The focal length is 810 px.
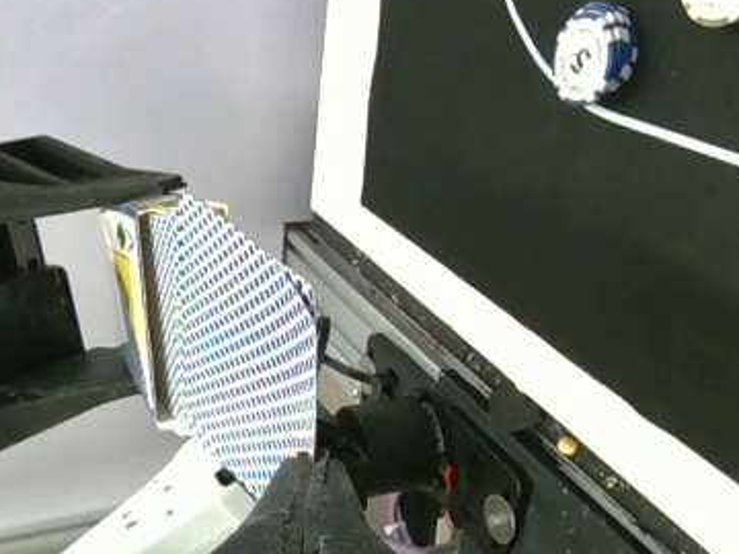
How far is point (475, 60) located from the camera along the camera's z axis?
1.569 feet

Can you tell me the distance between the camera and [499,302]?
47.3 centimetres

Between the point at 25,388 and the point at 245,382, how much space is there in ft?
0.478

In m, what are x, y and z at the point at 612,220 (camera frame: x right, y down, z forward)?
(0.115, -0.026, 0.388)

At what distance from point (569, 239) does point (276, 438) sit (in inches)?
10.58

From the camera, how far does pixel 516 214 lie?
1.488ft

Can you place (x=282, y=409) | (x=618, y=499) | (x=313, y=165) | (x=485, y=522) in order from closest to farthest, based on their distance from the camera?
(x=282, y=409), (x=618, y=499), (x=485, y=522), (x=313, y=165)

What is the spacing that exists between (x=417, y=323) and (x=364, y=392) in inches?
3.69

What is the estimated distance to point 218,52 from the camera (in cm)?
67.2

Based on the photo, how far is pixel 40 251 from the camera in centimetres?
32.9

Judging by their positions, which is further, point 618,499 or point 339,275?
point 339,275

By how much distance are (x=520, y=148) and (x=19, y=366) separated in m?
0.276

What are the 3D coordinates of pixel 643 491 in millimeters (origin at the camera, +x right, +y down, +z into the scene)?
(131, 103, 379)

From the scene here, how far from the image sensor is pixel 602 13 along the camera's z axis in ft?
1.209

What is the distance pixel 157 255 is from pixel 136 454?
2.016ft

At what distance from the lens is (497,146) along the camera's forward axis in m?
0.465

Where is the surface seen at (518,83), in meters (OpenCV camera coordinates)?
(0.079, -0.102, 0.444)

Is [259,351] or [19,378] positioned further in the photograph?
[19,378]

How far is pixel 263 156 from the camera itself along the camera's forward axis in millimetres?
727

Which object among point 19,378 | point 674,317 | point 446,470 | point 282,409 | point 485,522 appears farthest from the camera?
point 446,470

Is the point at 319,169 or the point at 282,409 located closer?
the point at 282,409

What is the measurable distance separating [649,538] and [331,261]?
37.4 centimetres

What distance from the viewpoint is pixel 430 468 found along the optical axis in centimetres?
52.0
